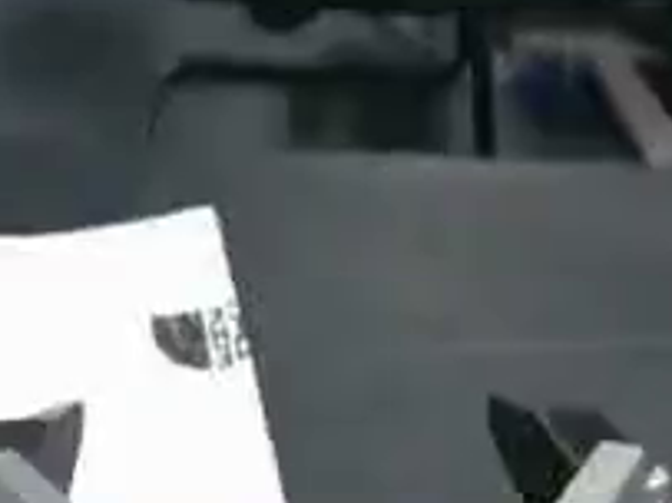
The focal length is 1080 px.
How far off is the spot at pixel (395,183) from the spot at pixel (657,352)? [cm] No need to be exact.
11 cm.
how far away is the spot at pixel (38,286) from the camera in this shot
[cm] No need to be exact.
33 cm.
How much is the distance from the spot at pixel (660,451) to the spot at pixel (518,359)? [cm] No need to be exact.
5 cm.
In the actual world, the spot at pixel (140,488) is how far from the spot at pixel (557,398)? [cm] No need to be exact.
12 cm.
